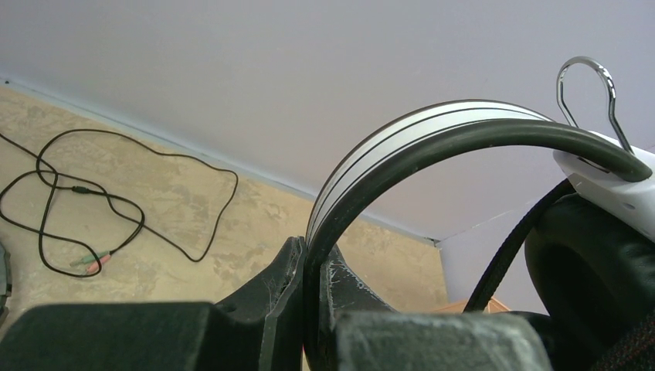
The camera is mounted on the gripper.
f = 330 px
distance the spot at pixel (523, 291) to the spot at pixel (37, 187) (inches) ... 37.6
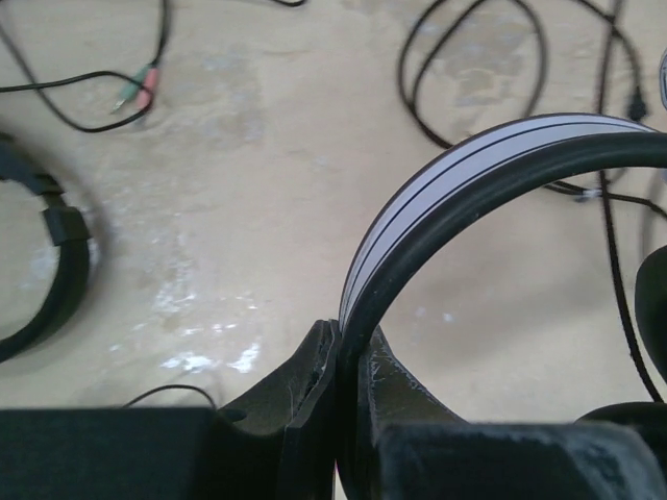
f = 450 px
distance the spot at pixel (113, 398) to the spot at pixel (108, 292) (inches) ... 3.1
